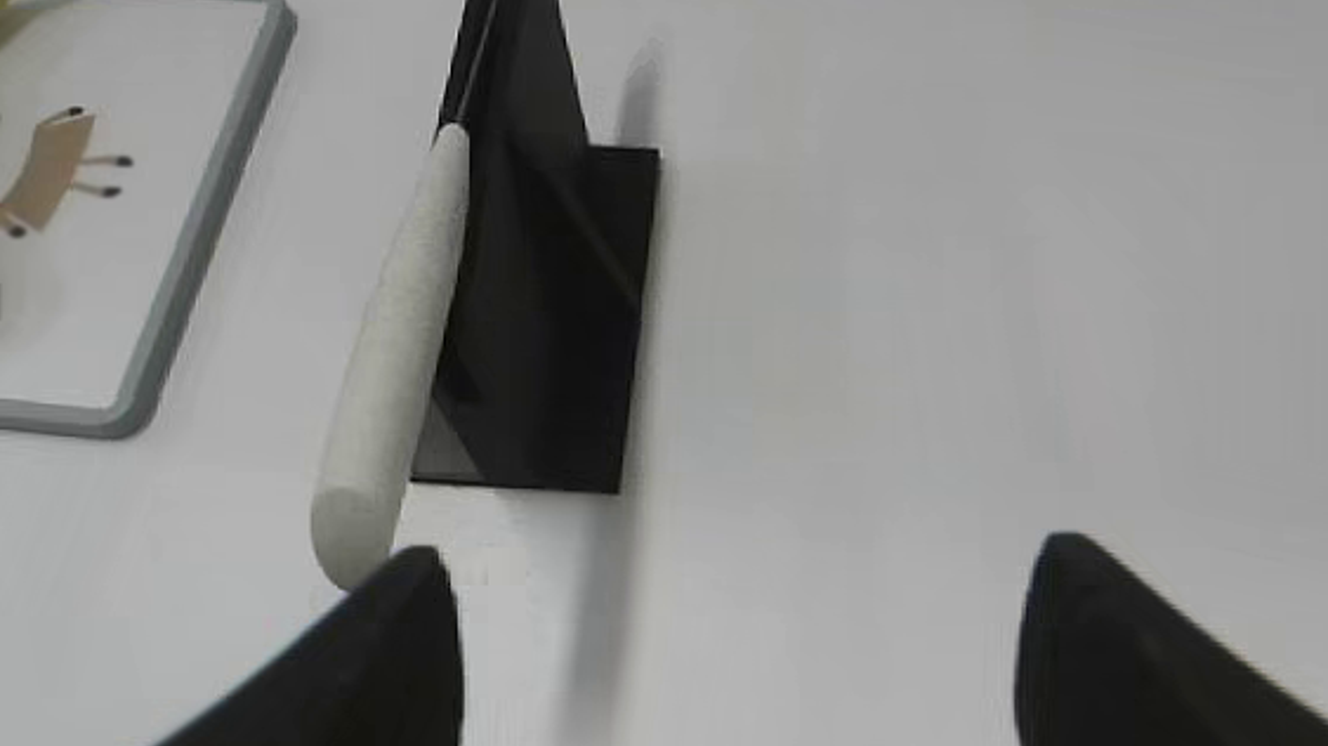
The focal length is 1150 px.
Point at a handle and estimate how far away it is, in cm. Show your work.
Position in the image: (388, 381)
Endpoints: (356, 345), (434, 365)
Span in pixels = sqrt((434 - 356)^2 + (365 - 345)^2) = 81 px
Actual span ≈ 1.9 cm
Distance from the camera = focal length * actual span / span in pixels = 1150 * 1.9 / 81 = 27.0 cm
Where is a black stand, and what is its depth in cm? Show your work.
Position in the image: (529, 411)
Endpoints: (522, 487), (561, 26)
Span in pixels = sqrt((561 - 522)^2 + (487 - 26)^2) = 463 px
Actual span ≈ 16.9 cm
Distance from the camera = focal length * actual span / span in pixels = 1150 * 16.9 / 463 = 42.0 cm
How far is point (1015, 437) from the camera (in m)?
0.438
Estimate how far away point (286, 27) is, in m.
0.526
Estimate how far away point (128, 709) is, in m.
0.395
